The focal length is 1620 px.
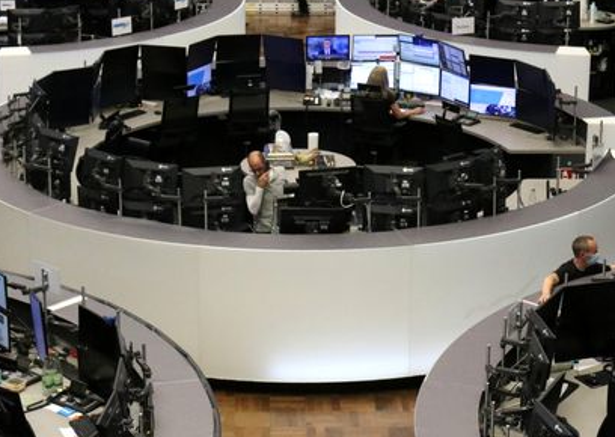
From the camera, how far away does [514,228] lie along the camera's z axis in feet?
35.8

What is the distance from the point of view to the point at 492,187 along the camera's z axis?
11.2 metres

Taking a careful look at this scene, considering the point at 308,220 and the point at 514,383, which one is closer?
the point at 514,383

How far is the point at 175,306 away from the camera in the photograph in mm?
10684

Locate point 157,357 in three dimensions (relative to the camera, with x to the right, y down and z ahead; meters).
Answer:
(-0.81, 0.75, 8.78)

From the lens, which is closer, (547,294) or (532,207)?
(547,294)

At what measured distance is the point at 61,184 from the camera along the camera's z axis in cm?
1158

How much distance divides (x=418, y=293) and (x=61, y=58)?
6162 mm

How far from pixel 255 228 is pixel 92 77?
9.15 ft

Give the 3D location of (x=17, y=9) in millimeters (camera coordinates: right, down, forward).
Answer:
(-2966, -2133, 16473)

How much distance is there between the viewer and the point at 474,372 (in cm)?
872

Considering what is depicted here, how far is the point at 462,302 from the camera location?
1081cm

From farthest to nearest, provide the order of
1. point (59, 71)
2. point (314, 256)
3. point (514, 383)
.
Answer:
point (59, 71) > point (314, 256) > point (514, 383)

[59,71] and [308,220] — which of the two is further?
[59,71]

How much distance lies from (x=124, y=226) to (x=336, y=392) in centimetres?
180

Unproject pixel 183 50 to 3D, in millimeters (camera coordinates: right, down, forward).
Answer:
(-1084, -1465, 14085)

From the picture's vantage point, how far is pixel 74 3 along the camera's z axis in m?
18.2

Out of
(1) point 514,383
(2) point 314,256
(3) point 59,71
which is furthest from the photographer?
(3) point 59,71

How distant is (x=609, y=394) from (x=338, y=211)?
103 inches

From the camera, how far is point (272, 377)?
10.8 metres

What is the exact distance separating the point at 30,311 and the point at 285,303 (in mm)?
1899

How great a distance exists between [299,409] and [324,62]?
4.73 metres

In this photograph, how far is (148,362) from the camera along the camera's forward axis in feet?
28.6
